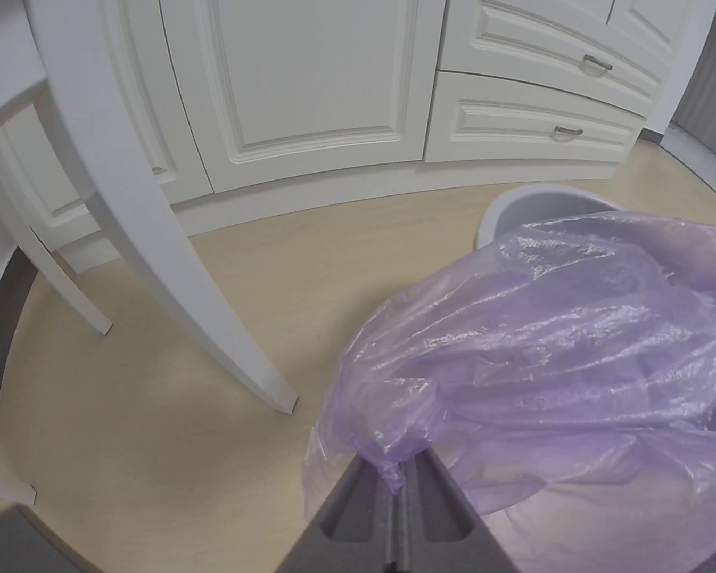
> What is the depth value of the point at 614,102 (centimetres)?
44.6 centimetres
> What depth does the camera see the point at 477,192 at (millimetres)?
602 millimetres
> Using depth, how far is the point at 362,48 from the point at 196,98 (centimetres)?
25.4 centimetres
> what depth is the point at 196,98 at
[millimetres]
333 millimetres
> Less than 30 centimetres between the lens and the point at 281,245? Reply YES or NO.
NO
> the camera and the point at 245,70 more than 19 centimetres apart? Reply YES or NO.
YES
